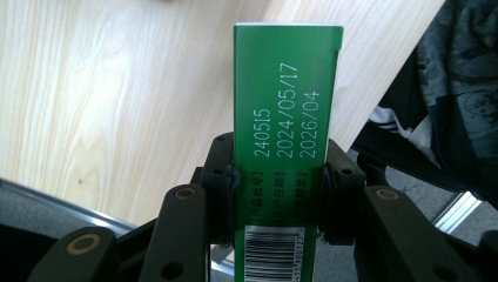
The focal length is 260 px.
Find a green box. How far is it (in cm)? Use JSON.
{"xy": [285, 53], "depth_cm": 6.9}
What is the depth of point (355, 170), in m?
0.078
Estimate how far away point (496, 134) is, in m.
0.264
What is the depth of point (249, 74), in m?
0.072
